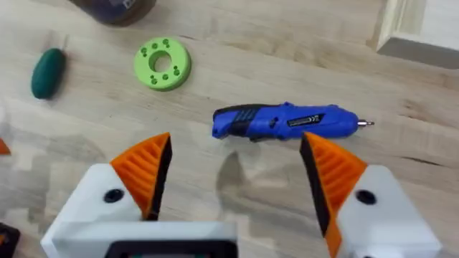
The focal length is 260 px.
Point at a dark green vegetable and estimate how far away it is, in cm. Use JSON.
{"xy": [48, 71], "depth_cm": 43.0}
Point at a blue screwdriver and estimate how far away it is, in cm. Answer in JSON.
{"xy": [259, 122], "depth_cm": 36.7}
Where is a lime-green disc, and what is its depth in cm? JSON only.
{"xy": [165, 81], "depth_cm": 41.1}
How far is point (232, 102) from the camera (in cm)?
41.6
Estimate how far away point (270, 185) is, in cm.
38.9
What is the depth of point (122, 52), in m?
0.451
